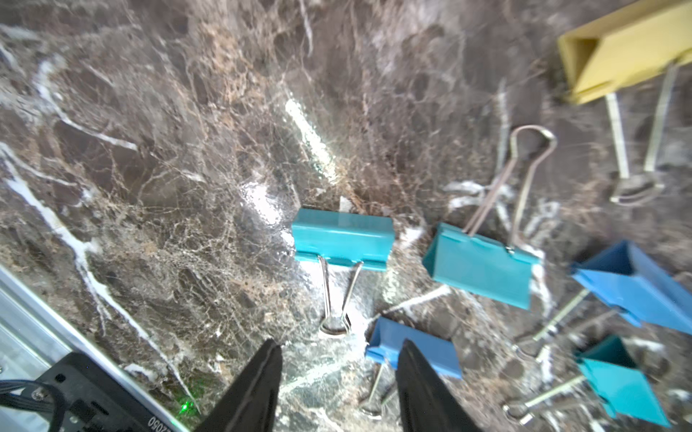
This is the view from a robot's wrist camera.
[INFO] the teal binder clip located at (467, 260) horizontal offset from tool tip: 2.6 inches to the right
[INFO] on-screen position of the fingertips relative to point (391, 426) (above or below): above
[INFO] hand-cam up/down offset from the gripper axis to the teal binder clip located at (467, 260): 0.5 inches up
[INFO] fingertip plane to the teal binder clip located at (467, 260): 1.5 inches
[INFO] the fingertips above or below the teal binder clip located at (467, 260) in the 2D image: below
